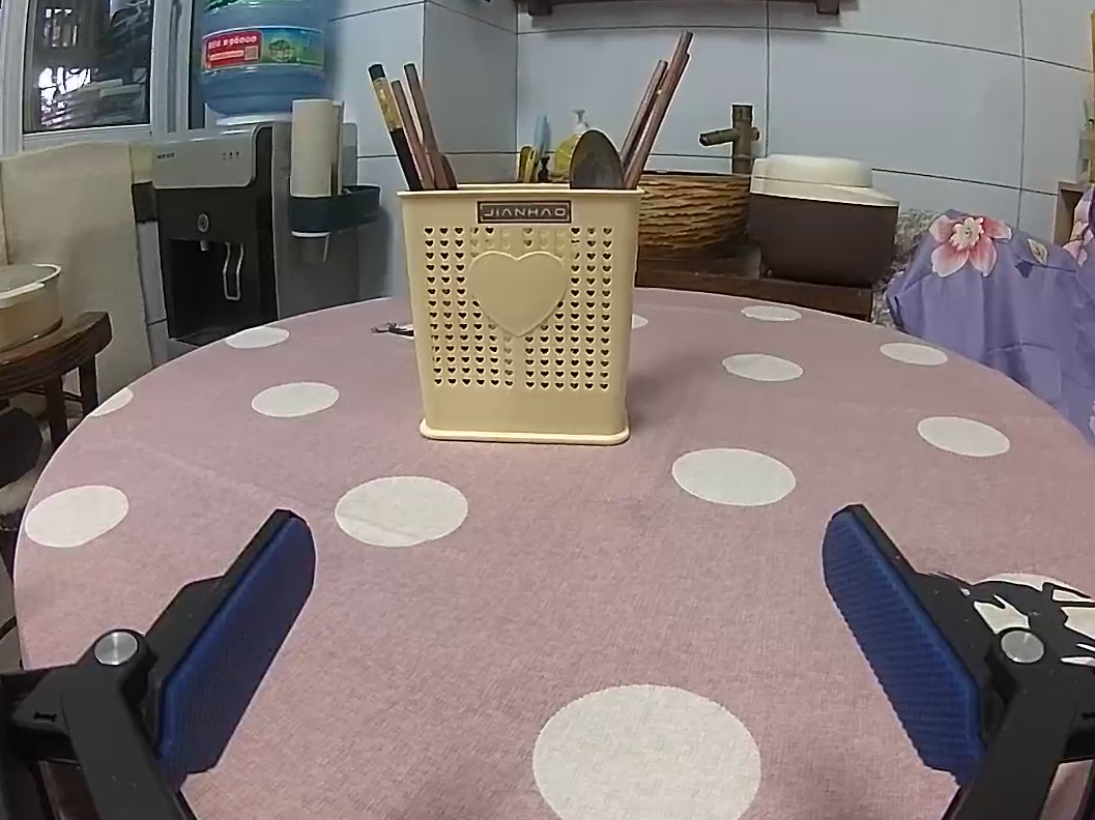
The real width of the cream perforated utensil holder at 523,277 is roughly 5.2 inches.
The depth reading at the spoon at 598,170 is 15.6 inches.
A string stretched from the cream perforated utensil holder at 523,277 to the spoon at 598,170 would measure 3.5 inches.
